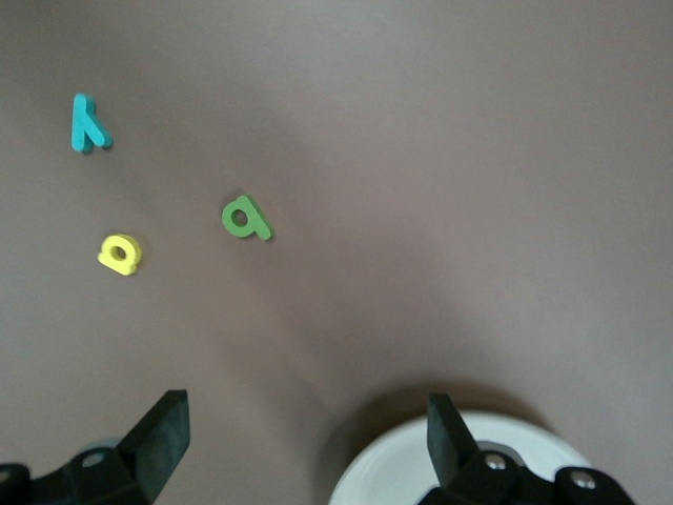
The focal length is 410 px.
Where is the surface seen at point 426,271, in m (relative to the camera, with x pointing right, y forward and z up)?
(0.058, 0.270, -0.012)

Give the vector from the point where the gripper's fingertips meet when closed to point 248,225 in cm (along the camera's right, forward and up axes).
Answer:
(-4.8, 10.2, 7.8)

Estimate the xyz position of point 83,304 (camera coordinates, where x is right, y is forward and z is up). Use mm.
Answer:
(-189, 298, -37)

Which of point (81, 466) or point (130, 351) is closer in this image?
point (81, 466)

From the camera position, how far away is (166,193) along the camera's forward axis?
0.272m

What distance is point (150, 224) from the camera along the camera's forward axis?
279 millimetres

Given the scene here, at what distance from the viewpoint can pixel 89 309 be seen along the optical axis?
11.76 inches

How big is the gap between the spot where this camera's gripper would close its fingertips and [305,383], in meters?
0.138

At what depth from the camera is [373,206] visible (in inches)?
10.35

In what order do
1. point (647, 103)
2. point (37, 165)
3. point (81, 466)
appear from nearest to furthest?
1. point (81, 466)
2. point (647, 103)
3. point (37, 165)

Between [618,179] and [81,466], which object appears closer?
[81,466]

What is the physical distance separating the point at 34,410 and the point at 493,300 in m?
0.366

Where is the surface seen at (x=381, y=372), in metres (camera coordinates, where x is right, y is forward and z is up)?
(0.030, 0.290, -0.085)

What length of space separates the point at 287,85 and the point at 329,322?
0.157 meters

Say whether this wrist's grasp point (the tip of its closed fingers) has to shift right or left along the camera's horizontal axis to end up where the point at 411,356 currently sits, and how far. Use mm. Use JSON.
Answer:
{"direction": "right", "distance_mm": 62}

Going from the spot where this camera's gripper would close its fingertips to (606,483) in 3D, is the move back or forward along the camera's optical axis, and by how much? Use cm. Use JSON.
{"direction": "back", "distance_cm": 7.0}

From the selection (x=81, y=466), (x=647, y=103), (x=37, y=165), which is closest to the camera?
(x=81, y=466)

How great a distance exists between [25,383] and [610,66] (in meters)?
0.465

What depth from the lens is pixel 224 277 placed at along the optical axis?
0.929 feet

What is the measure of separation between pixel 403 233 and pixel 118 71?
20.9cm

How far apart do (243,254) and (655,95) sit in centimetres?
26.9

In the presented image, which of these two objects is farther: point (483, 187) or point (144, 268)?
point (144, 268)

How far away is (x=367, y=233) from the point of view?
26.7 centimetres

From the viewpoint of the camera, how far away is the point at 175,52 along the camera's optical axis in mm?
251

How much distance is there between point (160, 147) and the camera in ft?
0.872

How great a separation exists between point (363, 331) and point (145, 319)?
0.522 ft

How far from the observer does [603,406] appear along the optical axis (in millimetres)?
281
